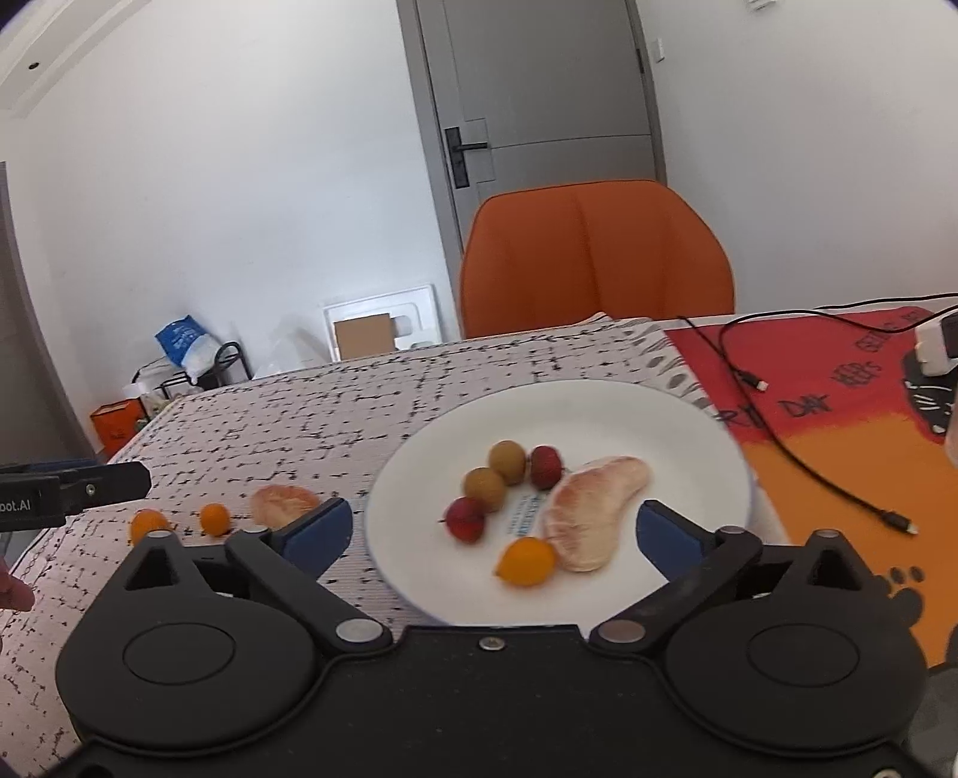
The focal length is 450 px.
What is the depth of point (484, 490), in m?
0.249
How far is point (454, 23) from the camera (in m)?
1.209
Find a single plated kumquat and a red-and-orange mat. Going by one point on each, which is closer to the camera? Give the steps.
Single plated kumquat: at (527, 561), depth ≈ 20.0 cm
Red-and-orange mat: at (839, 455), depth ≈ 24.4 cm
Compare the depths: 20.0 < 24.4
Closer: single plated kumquat
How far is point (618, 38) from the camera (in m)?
1.222
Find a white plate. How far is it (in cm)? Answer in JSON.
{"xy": [629, 419], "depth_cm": 28.3}
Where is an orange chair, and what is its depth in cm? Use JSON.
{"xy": [593, 258], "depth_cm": 75.2}
